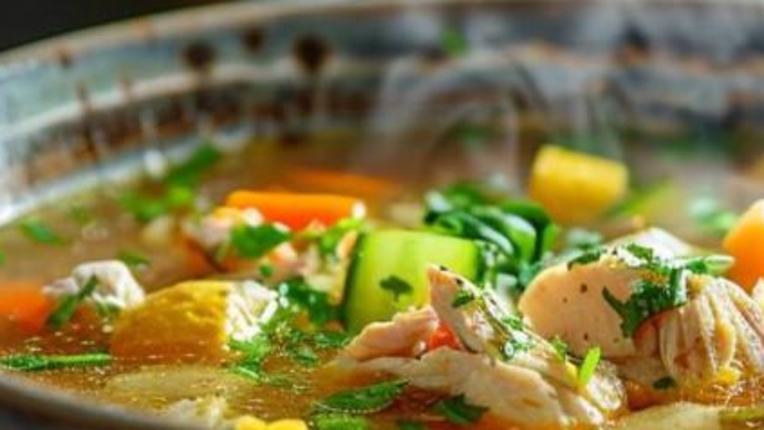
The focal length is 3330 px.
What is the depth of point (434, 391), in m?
0.484
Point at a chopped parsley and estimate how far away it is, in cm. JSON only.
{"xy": [656, 286], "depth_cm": 49.4}
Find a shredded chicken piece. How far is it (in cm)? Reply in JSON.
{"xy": [670, 336], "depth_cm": 49.1}
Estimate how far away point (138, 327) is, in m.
0.514
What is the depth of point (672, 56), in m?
0.595
